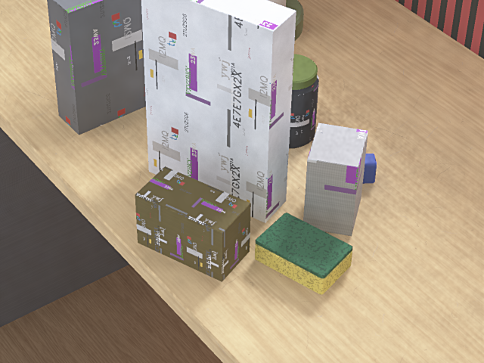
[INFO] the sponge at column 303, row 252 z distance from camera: 154 cm.
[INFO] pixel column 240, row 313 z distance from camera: 151 cm.
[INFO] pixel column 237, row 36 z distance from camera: 147 cm.
